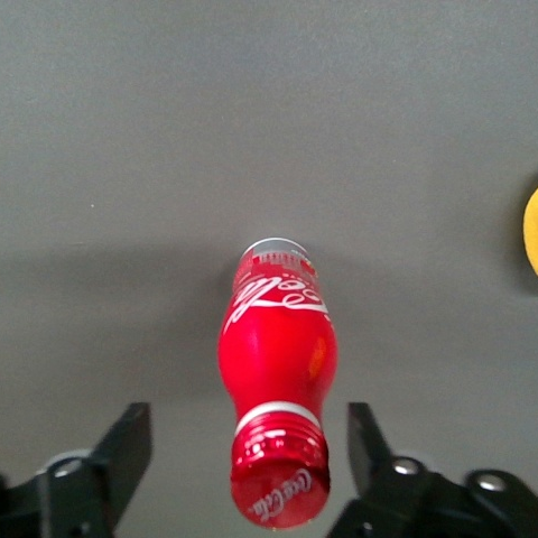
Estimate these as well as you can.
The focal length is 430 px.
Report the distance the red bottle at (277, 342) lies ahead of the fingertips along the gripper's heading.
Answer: 8 millimetres from the fingertips.
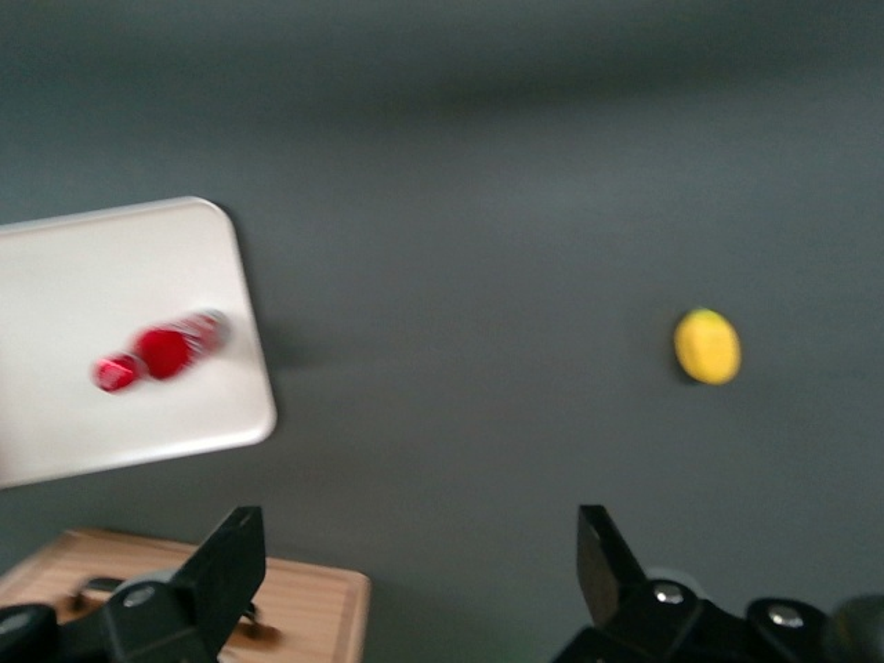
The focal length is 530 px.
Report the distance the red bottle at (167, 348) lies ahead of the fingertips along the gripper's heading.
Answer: 299 millimetres from the fingertips.
